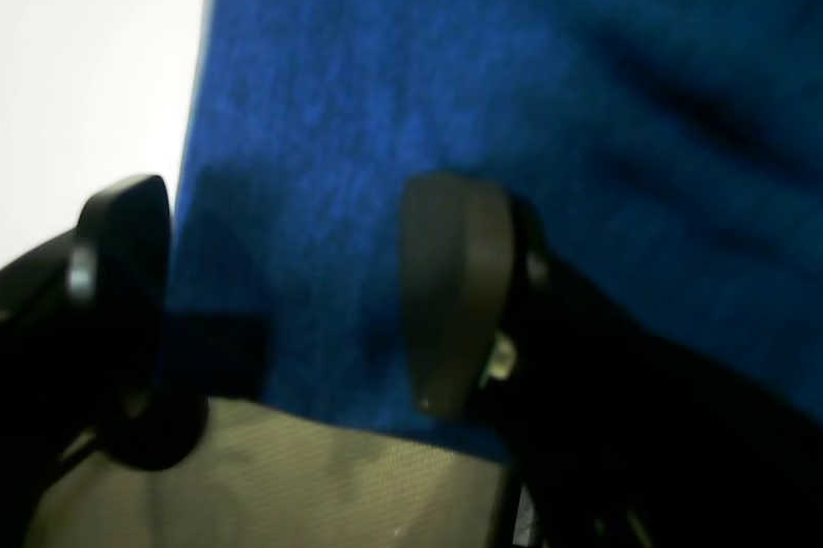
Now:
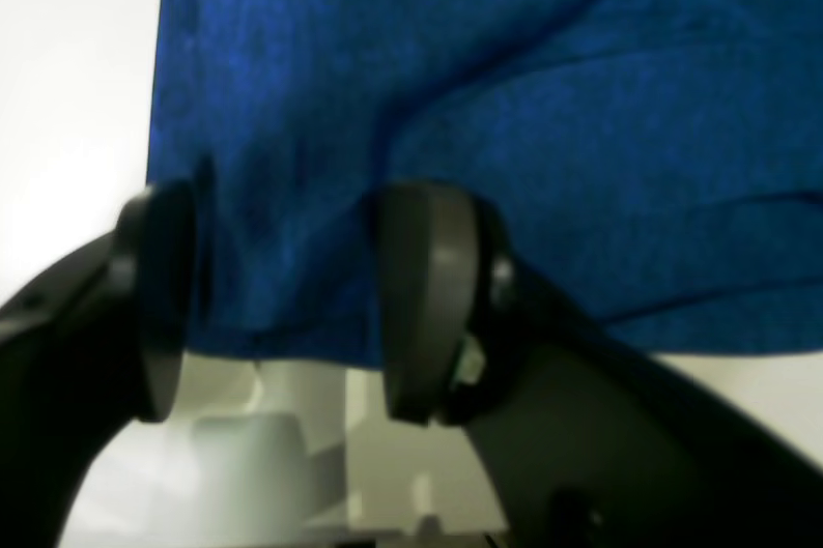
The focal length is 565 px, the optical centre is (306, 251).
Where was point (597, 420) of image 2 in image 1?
on the gripper
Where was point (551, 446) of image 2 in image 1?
on the gripper
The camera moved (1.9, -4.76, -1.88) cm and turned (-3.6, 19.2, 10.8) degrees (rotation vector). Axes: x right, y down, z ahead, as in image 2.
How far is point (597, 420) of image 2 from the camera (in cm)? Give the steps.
In image 1: it moves with the camera, so can't triangulate
Estimated depth ≈ 6.8 cm
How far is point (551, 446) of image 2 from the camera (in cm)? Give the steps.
In image 1: it moves with the camera, so can't triangulate
Estimated depth ≈ 7.5 cm
